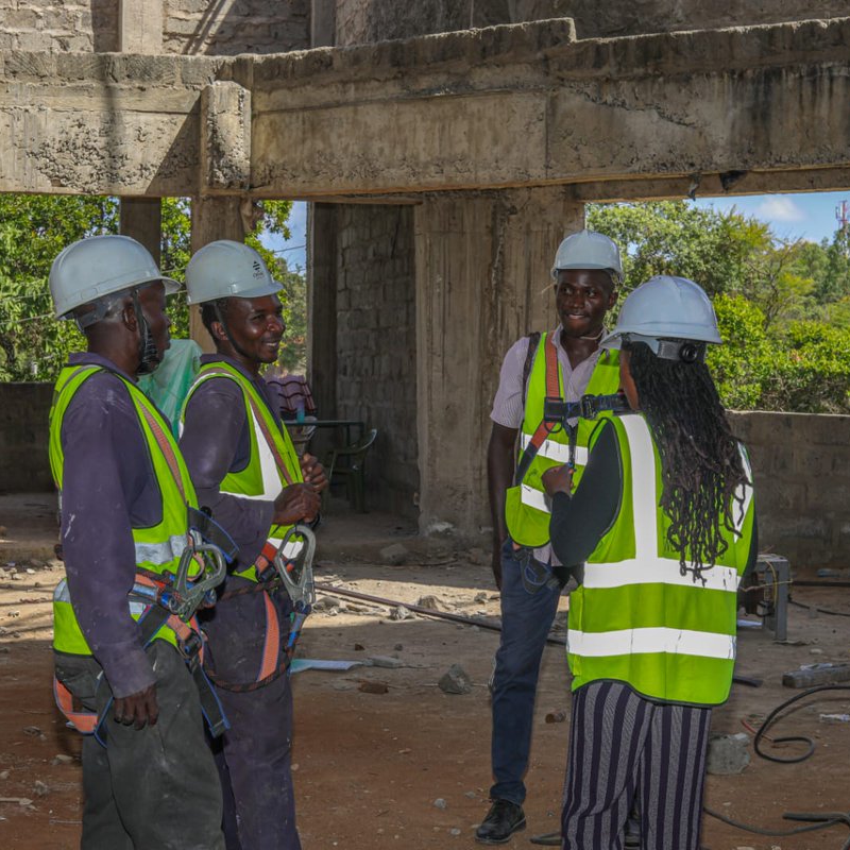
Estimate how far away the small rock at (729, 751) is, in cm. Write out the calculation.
Endpoints: (708, 755), (751, 755)
Physical size ≈ 16.6 cm
Apparent size = 751 - 708 = 43 px
Focal length ≈ 1400 px
Distance from the camera = focal length · physical size / apparent size = 1400 · 16.6 / 43 = 540.5 cm
